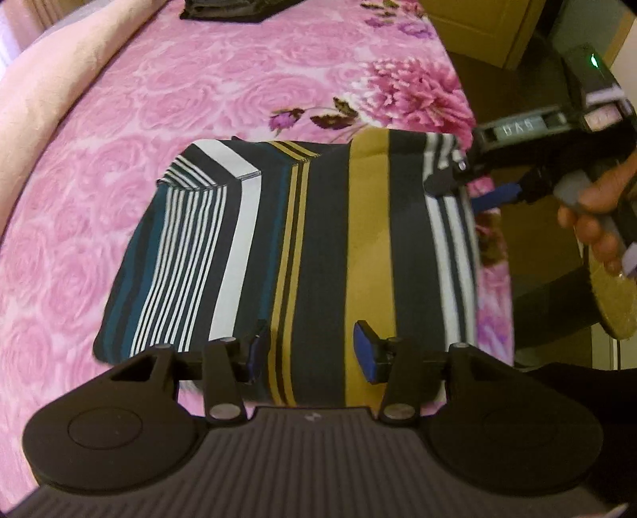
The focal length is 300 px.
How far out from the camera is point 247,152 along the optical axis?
0.251 m

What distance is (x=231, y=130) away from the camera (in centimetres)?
34.7

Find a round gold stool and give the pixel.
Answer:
(613,302)

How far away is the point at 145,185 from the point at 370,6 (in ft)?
2.228

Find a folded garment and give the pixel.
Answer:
[318, 247]

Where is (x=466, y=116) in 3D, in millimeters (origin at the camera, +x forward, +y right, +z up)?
(360, 220, 205)

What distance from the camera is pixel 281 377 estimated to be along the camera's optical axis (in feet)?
0.548

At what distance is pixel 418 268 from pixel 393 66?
0.397 m

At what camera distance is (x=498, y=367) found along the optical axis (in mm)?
73

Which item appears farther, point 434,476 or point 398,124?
point 398,124

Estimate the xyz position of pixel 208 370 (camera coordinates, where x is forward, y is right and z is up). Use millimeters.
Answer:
(77, -32, -33)

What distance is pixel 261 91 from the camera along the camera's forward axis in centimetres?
37.8

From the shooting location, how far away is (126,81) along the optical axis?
426mm

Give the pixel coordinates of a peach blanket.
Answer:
[52, 80]

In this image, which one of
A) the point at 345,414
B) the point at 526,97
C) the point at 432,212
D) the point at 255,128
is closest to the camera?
the point at 345,414

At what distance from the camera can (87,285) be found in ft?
0.874

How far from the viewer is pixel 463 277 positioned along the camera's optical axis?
17.6cm

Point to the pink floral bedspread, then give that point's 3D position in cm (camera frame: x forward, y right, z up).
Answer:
(247, 80), at (39.2, -10.9, 27.4)

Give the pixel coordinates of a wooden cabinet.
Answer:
(489, 28)

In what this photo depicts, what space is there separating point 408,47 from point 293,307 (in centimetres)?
53.6

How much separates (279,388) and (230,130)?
12.44 inches

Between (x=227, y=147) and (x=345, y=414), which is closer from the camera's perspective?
(x=345, y=414)
